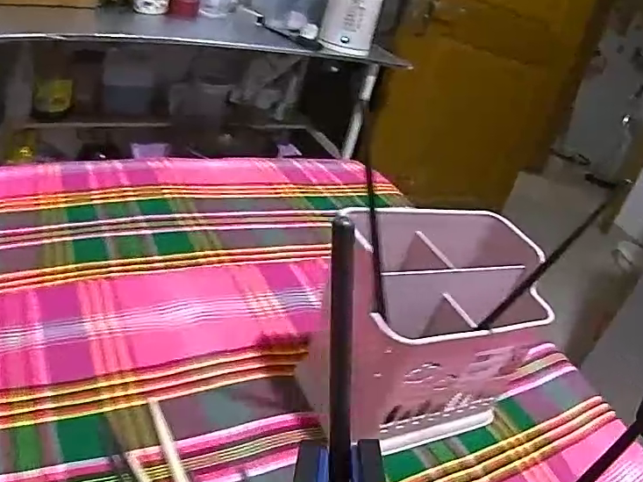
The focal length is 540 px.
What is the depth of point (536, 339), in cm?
37.5
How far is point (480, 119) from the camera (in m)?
1.837
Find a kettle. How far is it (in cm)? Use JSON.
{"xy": [356, 16], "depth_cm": 124.9}
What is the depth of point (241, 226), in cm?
55.1
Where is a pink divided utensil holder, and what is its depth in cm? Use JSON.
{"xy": [429, 377], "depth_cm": 34.2}
